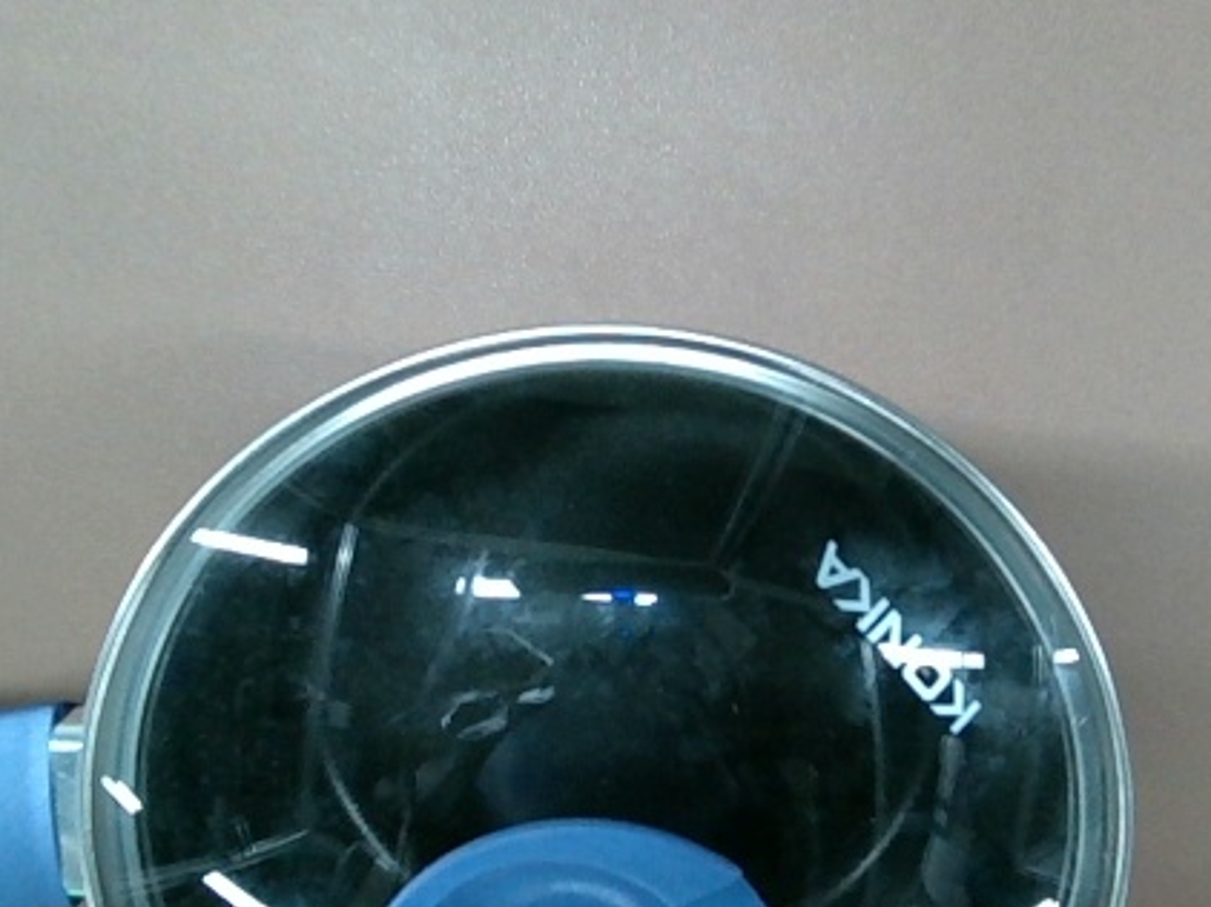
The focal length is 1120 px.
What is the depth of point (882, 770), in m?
0.197
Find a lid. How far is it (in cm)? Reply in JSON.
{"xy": [641, 575], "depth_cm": 19.1}
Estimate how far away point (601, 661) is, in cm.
19.3
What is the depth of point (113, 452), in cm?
25.6
